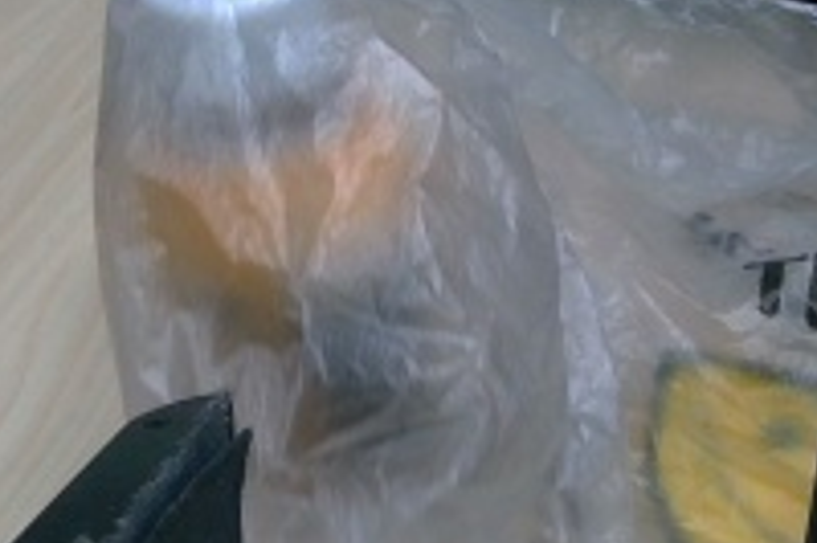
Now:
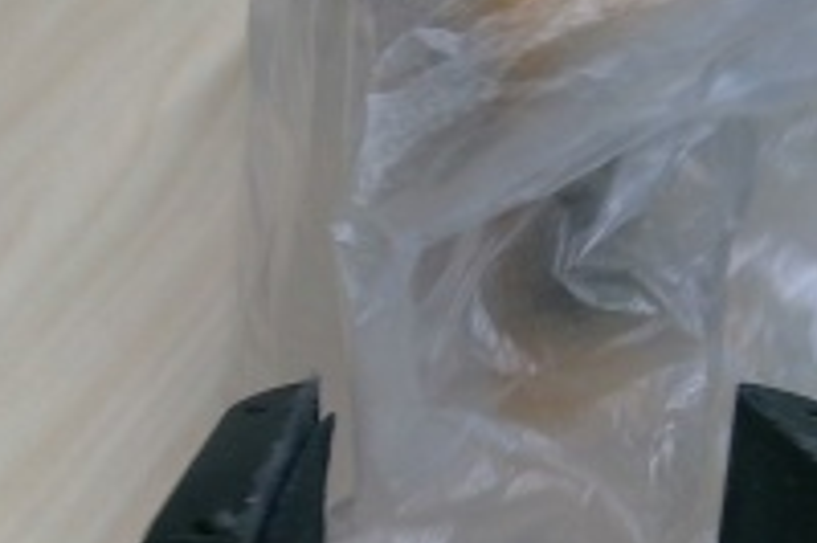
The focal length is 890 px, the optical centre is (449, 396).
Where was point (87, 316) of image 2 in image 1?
out of view
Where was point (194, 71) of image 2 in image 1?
[62, 304]
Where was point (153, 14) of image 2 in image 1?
[23, 260]
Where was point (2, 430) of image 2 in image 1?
out of view
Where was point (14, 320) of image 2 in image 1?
out of view
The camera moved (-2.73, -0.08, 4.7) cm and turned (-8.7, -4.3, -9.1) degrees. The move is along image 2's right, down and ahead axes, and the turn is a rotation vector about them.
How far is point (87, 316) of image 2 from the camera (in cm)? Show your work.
Match in image 1: out of view, so can't triangulate
Depth ≈ 23.8 cm
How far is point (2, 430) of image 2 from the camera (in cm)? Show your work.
Match in image 1: out of view, so can't triangulate
Depth ≈ 22.2 cm
